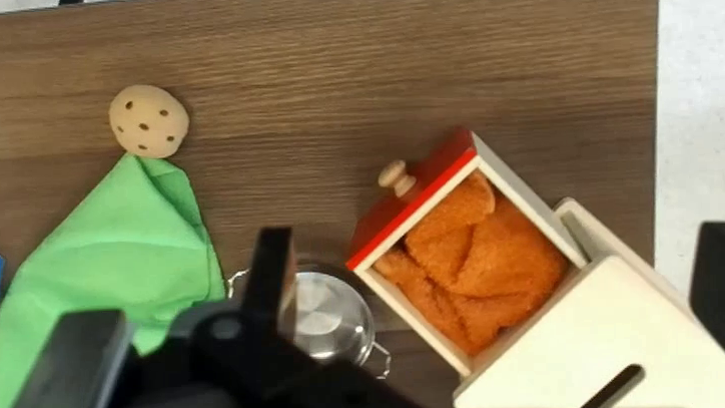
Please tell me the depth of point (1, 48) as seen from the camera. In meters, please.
0.523 meters
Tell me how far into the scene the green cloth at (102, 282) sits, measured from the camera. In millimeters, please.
576 millimeters
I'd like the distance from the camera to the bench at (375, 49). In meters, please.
0.514 meters
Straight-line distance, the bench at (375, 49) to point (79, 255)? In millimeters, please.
274 millimeters
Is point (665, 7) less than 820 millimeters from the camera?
Nope
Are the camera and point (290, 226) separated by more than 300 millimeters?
Yep
